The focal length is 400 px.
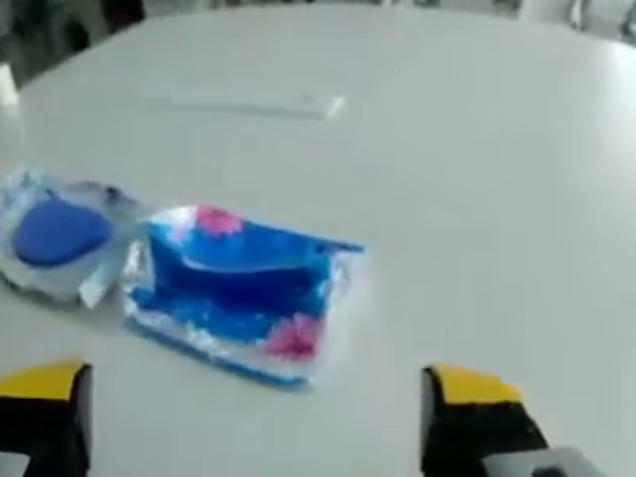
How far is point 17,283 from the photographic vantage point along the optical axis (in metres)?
0.236

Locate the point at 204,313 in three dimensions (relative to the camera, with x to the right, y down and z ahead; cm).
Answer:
(-6.8, 4.7, 23.2)

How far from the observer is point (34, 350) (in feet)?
0.691

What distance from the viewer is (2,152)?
0.431 meters

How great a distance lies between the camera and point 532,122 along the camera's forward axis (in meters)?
0.389

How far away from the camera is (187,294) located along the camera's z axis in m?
0.241

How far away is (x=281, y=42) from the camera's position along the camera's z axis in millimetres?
641

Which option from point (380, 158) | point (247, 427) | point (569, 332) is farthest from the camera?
point (380, 158)

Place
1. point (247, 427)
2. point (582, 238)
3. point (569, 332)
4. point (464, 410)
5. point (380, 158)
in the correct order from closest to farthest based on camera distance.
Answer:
point (464, 410) → point (247, 427) → point (569, 332) → point (582, 238) → point (380, 158)

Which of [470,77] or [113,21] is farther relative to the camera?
[113,21]

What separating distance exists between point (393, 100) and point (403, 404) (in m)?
0.351

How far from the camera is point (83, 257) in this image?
0.882 ft

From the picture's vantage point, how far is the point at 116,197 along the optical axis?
31.8 centimetres

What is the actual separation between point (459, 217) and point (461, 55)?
39.3cm

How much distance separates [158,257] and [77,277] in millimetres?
72

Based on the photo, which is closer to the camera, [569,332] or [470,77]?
[569,332]

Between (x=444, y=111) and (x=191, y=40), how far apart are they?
58.0 centimetres

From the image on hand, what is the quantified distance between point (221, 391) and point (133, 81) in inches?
22.07

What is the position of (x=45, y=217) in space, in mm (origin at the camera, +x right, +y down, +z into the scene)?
(-244, -14, 297)

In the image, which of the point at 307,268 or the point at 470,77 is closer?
the point at 307,268

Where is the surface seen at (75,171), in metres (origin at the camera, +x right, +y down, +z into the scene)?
(-0.266, -0.071, 0.374)

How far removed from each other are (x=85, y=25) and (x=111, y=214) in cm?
454.4

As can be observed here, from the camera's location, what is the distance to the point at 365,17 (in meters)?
0.742
